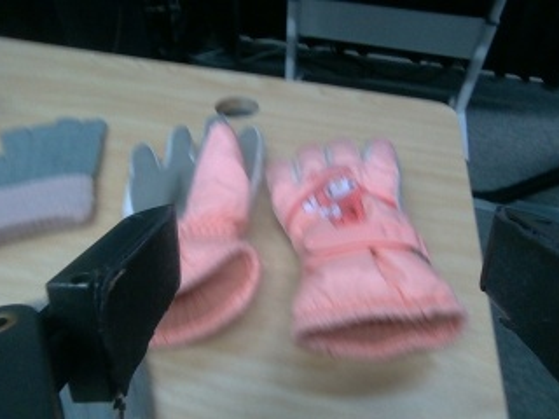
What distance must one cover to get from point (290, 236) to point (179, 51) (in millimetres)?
1828

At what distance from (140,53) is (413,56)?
1.313 m

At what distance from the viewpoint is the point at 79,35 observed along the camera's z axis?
1454 millimetres

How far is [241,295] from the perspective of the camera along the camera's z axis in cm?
22.0

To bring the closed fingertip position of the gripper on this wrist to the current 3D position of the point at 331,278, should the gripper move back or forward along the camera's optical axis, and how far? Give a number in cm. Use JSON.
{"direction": "forward", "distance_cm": 9.2}

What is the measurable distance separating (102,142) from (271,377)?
0.924 ft

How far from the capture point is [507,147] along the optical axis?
1438mm

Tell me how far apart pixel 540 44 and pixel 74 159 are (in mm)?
2144

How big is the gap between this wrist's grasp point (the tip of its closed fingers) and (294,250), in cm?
17.4

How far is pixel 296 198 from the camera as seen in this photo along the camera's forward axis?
0.907ft

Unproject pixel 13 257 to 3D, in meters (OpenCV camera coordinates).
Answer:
(-0.190, 0.034, 0.276)

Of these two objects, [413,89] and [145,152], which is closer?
[145,152]

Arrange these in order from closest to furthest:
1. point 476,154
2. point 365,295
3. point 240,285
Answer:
point 365,295 → point 240,285 → point 476,154

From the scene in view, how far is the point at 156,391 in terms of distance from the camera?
210mm

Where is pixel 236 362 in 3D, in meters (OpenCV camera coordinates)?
(-0.025, 0.090, 0.223)

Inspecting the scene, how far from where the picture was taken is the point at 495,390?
8.36 inches

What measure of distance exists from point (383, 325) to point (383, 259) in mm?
45

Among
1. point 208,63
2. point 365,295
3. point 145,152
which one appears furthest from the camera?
point 208,63

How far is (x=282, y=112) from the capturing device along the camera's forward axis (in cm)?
43.1

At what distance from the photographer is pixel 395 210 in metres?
0.246

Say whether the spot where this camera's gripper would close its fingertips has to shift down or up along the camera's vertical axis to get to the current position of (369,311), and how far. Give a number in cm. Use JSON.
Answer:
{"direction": "down", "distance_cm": 4.4}

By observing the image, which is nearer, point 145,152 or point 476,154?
point 145,152

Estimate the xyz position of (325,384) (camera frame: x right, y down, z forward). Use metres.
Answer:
(0.026, 0.100, 0.214)

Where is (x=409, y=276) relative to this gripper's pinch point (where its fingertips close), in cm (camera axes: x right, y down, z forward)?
(5.5, 2.9, 8.4)

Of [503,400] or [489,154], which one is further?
[489,154]

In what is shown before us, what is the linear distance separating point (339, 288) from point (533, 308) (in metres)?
0.127

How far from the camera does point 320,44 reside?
2.007 m
